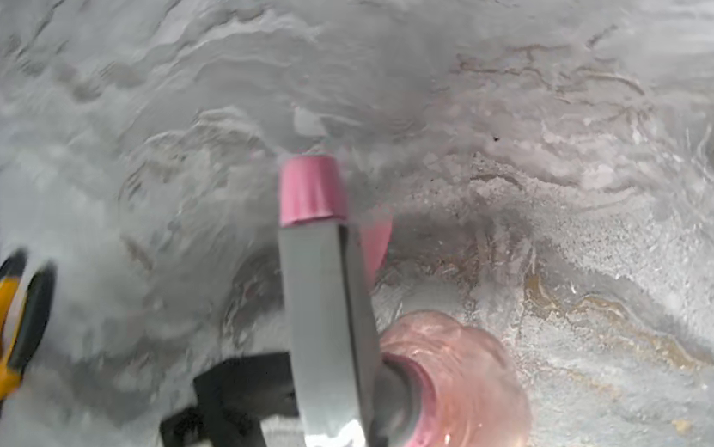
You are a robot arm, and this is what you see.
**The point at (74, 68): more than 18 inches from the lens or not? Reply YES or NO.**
YES.

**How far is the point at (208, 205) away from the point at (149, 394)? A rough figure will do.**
They're about 6 inches apart.

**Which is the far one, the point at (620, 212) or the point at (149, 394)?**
That's the point at (149, 394).

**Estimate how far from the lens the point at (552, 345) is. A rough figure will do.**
The camera is 15 inches from the point at (552, 345).

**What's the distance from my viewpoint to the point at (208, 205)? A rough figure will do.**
It's 21 inches away.

